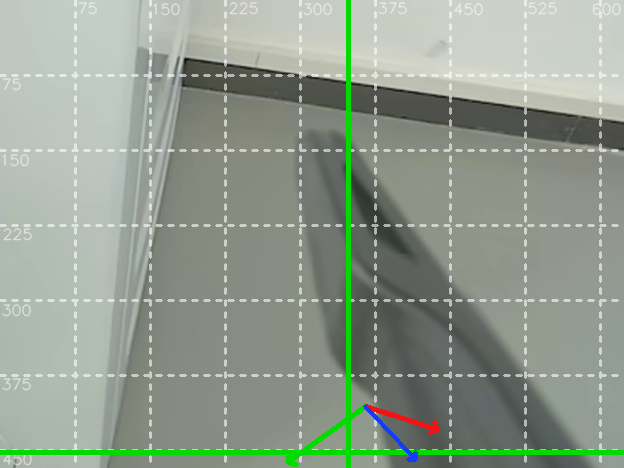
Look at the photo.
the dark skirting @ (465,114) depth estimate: 40.6 in
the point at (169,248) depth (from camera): 31.2 in
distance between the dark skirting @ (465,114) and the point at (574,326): 12.3 in
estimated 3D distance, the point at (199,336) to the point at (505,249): 14.0 in
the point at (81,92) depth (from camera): 12.0 in
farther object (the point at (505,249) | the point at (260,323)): The point at (505,249)
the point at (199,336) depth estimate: 28.6 in
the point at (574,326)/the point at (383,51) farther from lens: The point at (383,51)
